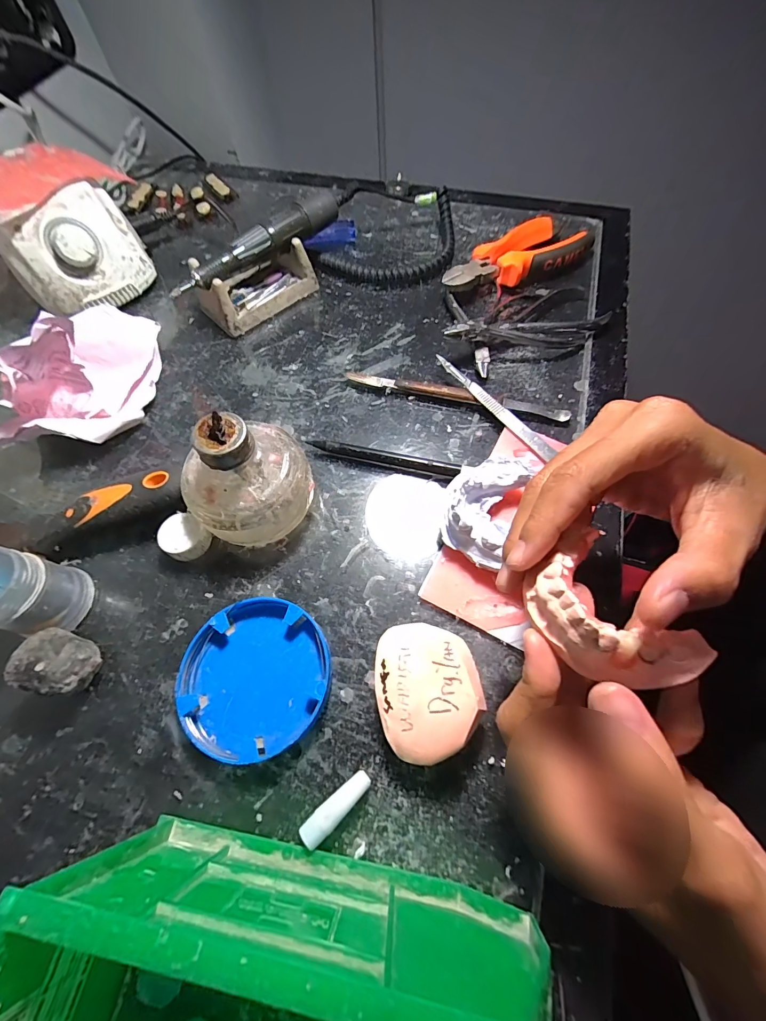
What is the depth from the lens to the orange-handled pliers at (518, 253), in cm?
35.8
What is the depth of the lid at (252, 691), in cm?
21.3
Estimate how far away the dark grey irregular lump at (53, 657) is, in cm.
21.0
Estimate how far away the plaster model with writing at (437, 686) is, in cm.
20.0
